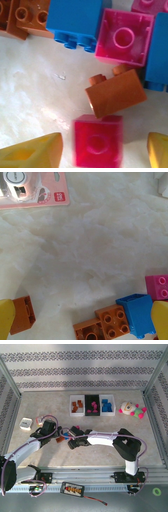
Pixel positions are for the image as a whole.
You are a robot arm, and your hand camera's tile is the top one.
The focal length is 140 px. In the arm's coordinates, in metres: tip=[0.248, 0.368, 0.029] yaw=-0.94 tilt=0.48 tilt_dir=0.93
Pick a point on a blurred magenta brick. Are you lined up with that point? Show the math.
Blurred magenta brick: pixel (97, 145)
Going straight down, the gripper lands at: (105, 138)
Error right in the picture ~ -0.006 m
Error up in the picture ~ -0.004 m
Picture right, in the arm's axes = (cos(yaw), sin(yaw)) = (cos(-0.94), sin(-0.94)) = (0.590, -0.808)
Picture up, in the arm's axes = (-sin(yaw), cos(yaw)) = (0.808, 0.590)
Move = error right * picture right + error up * picture up = -0.006 * (0.590, -0.808) + (-0.004) * (0.808, 0.590) = (-0.007, 0.002) m
Target = tip + move = (0.248, 0.368) + (-0.007, 0.002) = (0.241, 0.370) m
Distance to move = sqrt((-0.007)**2 + 0.002**2) = 0.007 m
Lined up (within 0.02 m)? 0.007 < 0.02, so yes
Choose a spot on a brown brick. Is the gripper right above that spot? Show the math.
Brown brick: pixel (115, 93)
Going straight down, the gripper lands at: (105, 138)
Error right in the picture ~ 0.008 m
Error up in the picture ~ 0.031 m
Picture right, in the arm's axes = (cos(yaw), sin(yaw)) = (cos(-0.94), sin(-0.94)) = (0.590, -0.808)
Picture up, in the arm's axes = (-sin(yaw), cos(yaw)) = (0.808, 0.590)
Move = error right * picture right + error up * picture up = 0.008 * (0.590, -0.808) + 0.031 * (0.808, 0.590) = (0.030, 0.012) m
Target = tip + move = (0.248, 0.368) + (0.030, 0.012) = (0.278, 0.380) m
Distance to move = sqrt(0.030**2 + 0.012**2) = 0.032 m
Lined up (within 0.02 m)? 0.032 >= 0.02, so no
